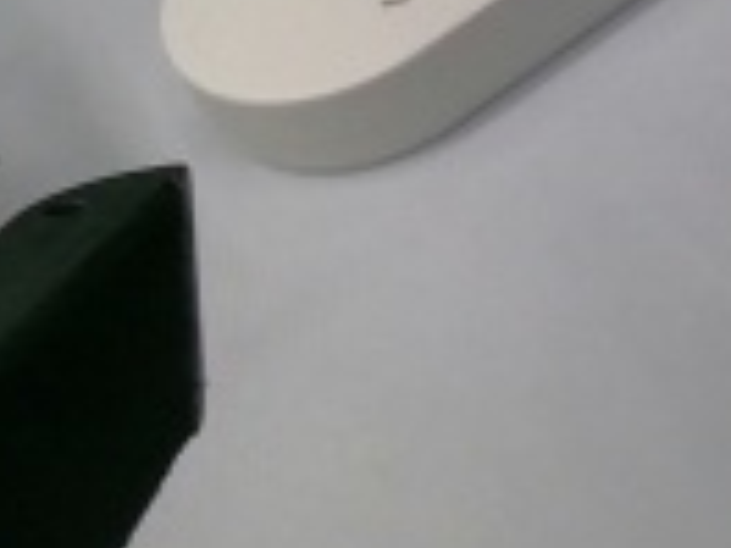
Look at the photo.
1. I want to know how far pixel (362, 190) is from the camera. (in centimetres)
Pixel (362, 190) sits about 31.4 centimetres away.
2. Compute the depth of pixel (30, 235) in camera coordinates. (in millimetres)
Its depth is about 91 millimetres.
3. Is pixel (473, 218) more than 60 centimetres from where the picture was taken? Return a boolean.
false
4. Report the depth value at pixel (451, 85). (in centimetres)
Depth: 30.2 centimetres.
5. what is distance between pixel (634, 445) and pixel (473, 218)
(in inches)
approx 2.9 inches
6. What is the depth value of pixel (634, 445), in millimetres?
I'd estimate 246 millimetres.
